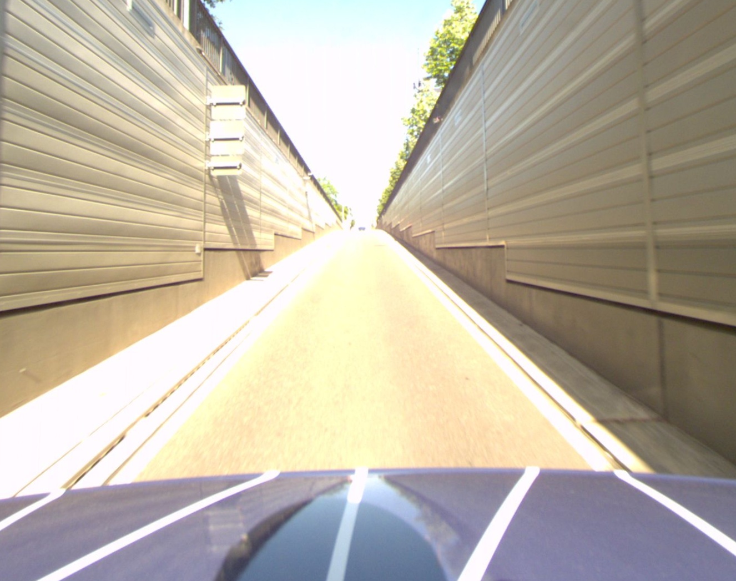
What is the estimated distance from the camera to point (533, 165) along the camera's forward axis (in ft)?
19.7

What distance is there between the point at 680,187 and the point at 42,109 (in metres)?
5.01

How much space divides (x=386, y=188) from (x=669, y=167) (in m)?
65.2

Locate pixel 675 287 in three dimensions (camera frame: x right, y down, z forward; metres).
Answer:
(2.06, -0.03, 3.45)

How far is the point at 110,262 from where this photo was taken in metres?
5.53

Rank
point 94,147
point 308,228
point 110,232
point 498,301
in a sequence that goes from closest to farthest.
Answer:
point 94,147 < point 110,232 < point 498,301 < point 308,228

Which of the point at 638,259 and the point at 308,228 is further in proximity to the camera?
the point at 308,228

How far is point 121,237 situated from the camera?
571 centimetres

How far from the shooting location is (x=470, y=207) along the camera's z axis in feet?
32.4

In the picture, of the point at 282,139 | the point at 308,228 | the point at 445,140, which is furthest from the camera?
the point at 308,228

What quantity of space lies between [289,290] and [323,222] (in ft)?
72.6

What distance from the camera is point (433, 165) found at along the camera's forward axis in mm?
14549

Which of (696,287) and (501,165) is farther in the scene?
(501,165)

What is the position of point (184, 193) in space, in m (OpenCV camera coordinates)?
(-2.84, -1.50, 7.60)

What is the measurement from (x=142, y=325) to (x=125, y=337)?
322 millimetres

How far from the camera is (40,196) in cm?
423

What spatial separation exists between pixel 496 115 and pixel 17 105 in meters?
6.19

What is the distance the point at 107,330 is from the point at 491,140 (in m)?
6.04

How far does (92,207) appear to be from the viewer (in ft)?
16.6

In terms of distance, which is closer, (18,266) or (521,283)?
(18,266)

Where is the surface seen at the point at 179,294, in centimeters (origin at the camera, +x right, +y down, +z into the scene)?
(-283, 3, 763)

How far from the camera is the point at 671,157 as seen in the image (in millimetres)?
3277

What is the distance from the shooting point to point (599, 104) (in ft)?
13.6
